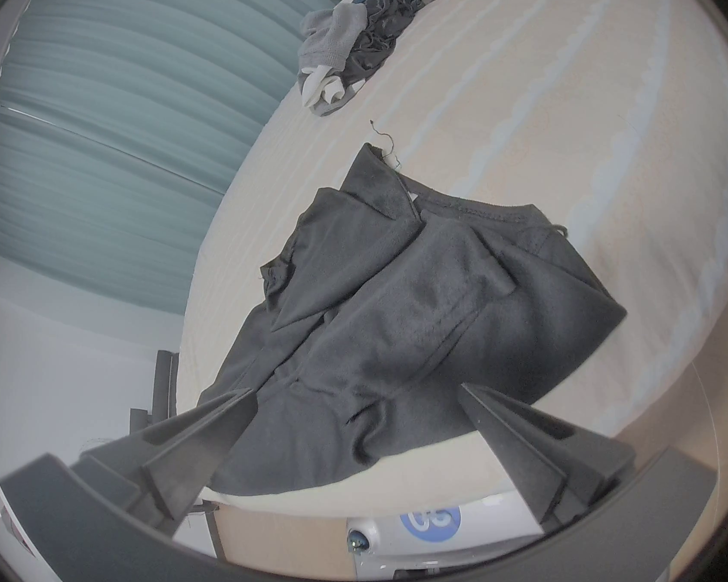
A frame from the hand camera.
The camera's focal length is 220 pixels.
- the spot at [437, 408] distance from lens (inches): 4.3
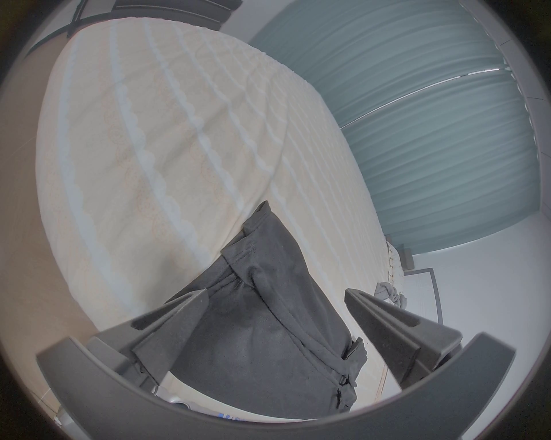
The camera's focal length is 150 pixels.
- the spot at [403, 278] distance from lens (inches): 46.0
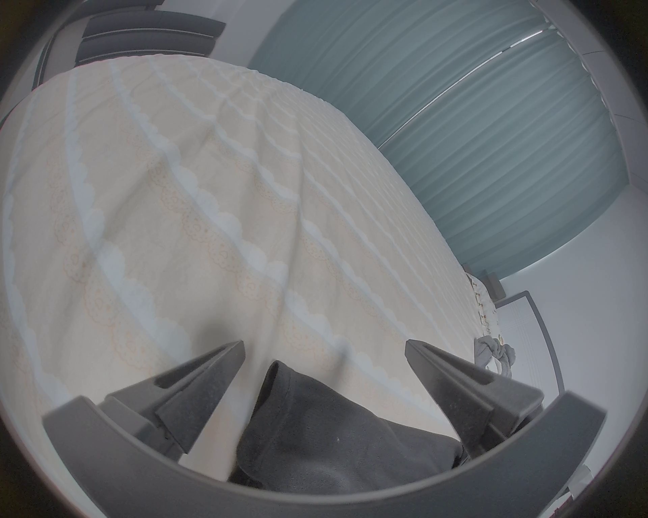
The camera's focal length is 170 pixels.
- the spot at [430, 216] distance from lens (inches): 53.4
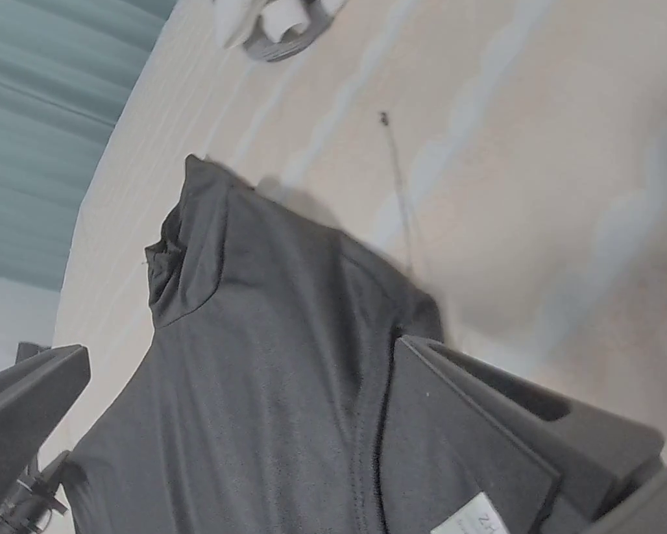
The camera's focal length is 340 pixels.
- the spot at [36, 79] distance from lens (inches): 37.3
